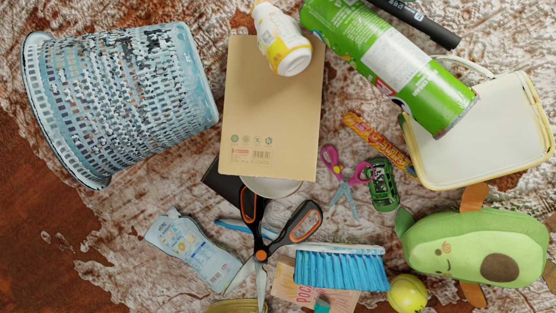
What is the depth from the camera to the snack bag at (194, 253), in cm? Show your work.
Edges: (156, 220), (234, 277)
Physical size across the line of sight ≈ 18.8 cm
Size in the image = √((234 − 156)² + (277 − 220)²) = 97 px
Focal length ≈ 400 px
Distance = focal length × physical size / size in the image = 400 × 18.8 / 97 = 77.5 cm
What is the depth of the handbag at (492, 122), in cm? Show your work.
Edges: (398, 122), (549, 123)
Physical size across the line of sight ≈ 20.1 cm
Size in the image = √((549 − 398)² + (123 − 122)²) = 151 px
Distance = focal length × physical size / size in the image = 400 × 20.1 / 151 = 53.2 cm
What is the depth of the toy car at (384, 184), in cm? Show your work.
Edges: (374, 158), (388, 212)
Physical size across the line of sight ≈ 8.6 cm
Size in the image = √((388 − 374)² + (212 − 158)²) = 56 px
Distance = focal length × physical size / size in the image = 400 × 8.6 / 56 = 61.4 cm
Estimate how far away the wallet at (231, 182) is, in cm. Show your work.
Edges: (203, 175), (253, 213)
Physical size across the line of sight ≈ 11.0 cm
Size in the image = √((253 − 203)² + (213 − 175)²) = 63 px
Distance = focal length × physical size / size in the image = 400 × 11.0 / 63 = 69.8 cm
